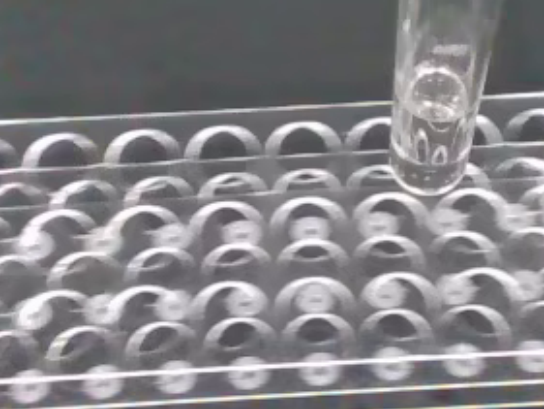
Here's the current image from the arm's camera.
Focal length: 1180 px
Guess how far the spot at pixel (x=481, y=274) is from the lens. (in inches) about 15.7 inches
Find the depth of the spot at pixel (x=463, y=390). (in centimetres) about 38.7 centimetres
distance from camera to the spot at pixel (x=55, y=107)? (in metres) about 0.435 metres
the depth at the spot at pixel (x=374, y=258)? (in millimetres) about 403 millimetres
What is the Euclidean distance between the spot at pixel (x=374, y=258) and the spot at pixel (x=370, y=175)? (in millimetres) about 31 millimetres
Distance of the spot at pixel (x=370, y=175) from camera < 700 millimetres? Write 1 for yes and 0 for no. 1
